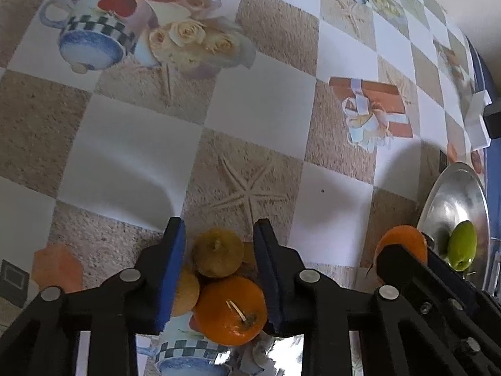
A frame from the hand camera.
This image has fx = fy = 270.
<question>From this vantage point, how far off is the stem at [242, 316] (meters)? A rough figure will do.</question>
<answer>0.10 m</answer>
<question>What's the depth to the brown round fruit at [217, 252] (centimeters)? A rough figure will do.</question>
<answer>12 cm</answer>
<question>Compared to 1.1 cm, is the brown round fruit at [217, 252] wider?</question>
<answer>yes</answer>
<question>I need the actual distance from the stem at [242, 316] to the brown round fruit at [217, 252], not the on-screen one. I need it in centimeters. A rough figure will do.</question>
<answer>3 cm</answer>
